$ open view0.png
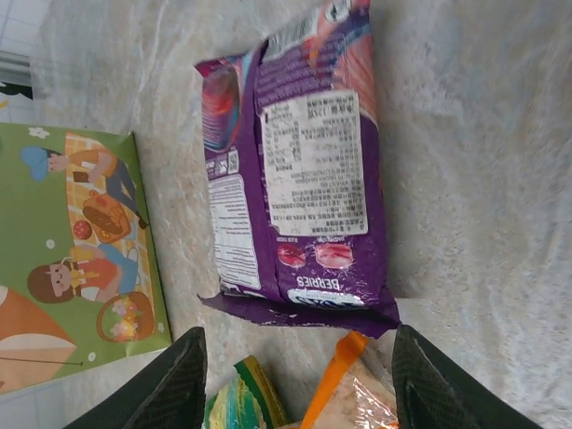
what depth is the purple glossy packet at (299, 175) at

16.2 centimeters

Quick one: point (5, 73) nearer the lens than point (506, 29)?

no

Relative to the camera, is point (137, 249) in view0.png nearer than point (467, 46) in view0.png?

no

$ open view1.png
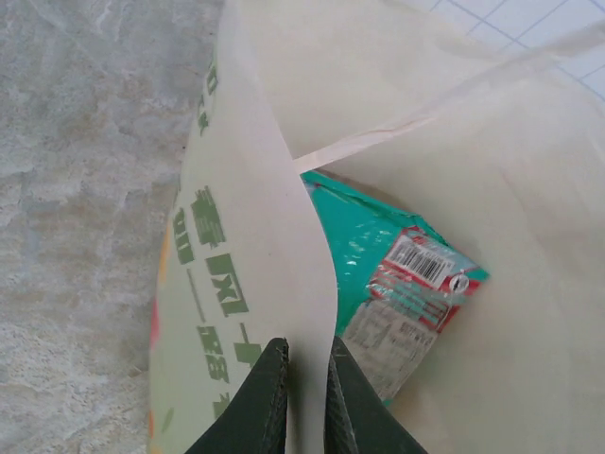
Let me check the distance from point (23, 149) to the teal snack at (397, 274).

29.8 centimeters

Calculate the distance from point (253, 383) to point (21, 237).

28.3 centimeters

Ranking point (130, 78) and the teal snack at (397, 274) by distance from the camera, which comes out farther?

point (130, 78)

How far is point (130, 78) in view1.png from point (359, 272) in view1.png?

29.3 centimeters

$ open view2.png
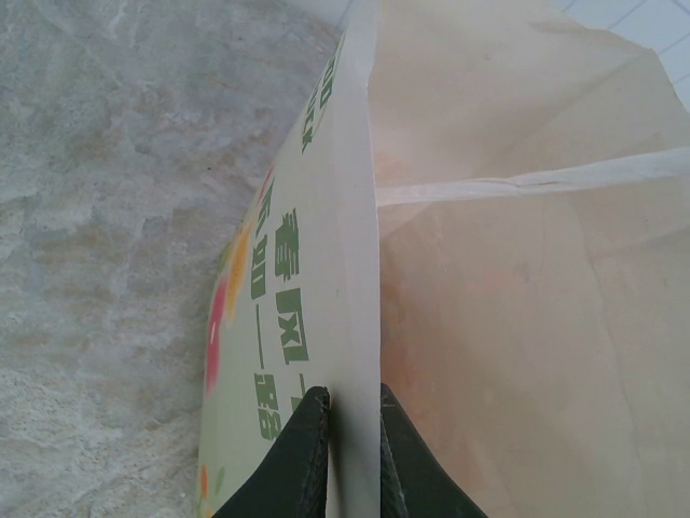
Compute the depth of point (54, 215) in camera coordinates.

28.8 centimeters

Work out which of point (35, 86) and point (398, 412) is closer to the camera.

point (398, 412)

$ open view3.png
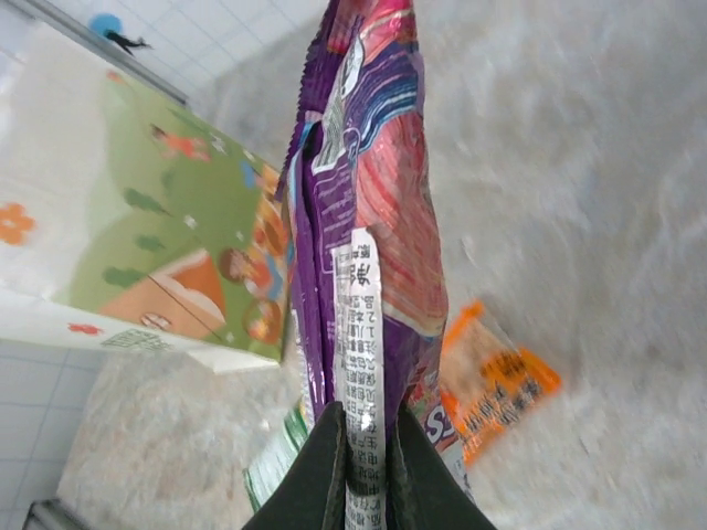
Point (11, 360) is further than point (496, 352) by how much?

37.3 centimeters

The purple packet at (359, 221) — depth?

7.4 centimeters

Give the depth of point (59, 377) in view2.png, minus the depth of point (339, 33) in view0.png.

11.4 centimeters

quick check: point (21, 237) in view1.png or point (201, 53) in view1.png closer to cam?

point (21, 237) in view1.png

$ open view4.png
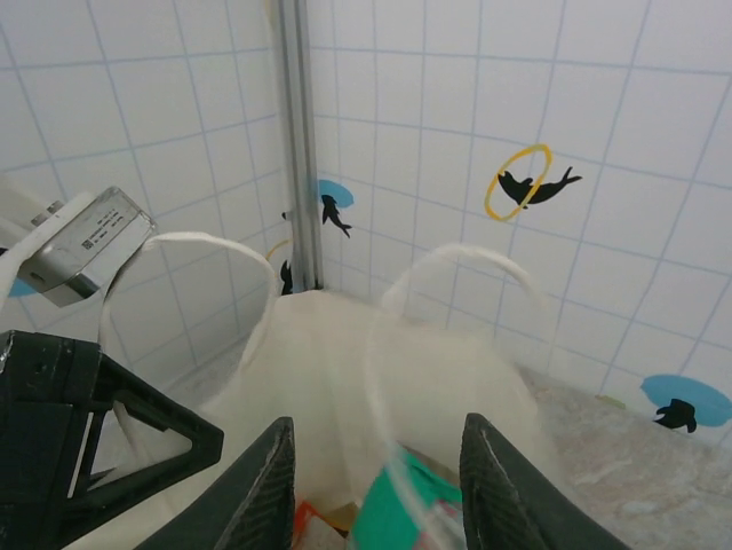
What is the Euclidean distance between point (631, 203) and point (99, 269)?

48.3 centimeters

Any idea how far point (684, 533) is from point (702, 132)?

36.9 centimeters

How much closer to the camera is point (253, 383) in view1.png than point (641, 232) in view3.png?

18.7 centimeters

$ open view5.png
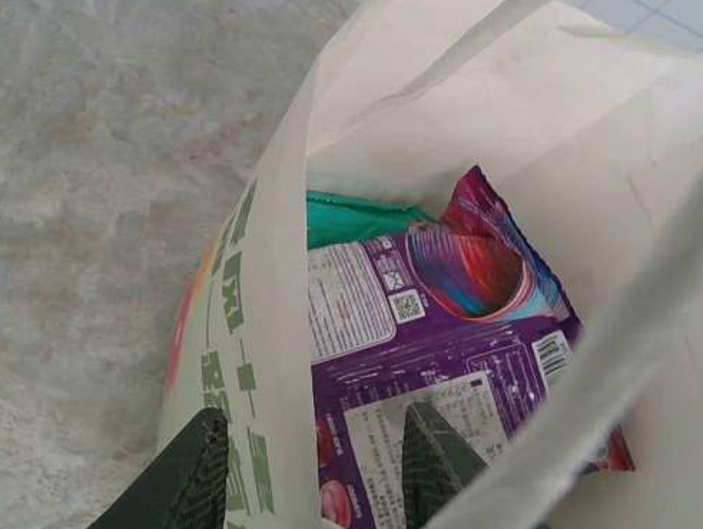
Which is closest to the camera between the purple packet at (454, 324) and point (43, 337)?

the purple packet at (454, 324)

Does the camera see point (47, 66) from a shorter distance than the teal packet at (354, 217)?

no

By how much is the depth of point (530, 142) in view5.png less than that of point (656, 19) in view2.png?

21.4 centimeters

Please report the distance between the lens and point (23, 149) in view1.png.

28.8 centimeters

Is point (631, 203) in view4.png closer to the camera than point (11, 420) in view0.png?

yes

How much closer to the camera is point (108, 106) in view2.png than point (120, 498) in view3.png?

18.4 centimeters

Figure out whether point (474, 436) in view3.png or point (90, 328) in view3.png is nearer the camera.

point (474, 436) in view3.png

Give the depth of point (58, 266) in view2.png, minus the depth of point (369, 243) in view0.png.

13.0 centimeters

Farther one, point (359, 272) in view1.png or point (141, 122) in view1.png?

point (141, 122) in view1.png

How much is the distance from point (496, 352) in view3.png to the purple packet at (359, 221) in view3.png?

22.3 centimeters

